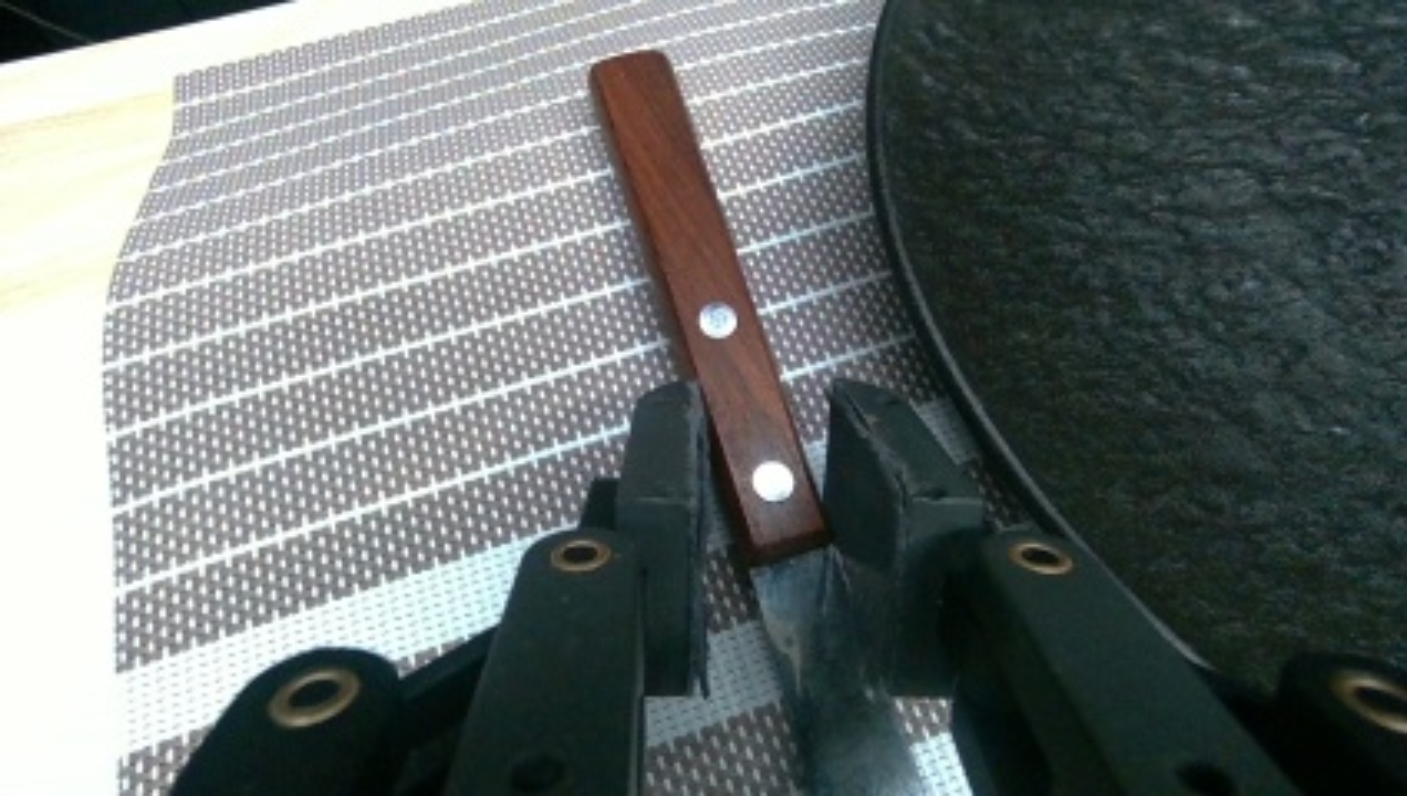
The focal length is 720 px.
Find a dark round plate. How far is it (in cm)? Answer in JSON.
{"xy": [1139, 154], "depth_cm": 12.3}
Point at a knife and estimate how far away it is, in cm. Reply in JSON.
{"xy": [857, 757], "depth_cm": 8.2}
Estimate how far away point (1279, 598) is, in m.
0.089
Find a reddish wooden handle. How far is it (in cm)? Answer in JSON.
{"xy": [642, 111], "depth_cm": 11.9}
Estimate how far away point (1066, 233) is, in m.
0.113
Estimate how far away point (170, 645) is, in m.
0.103
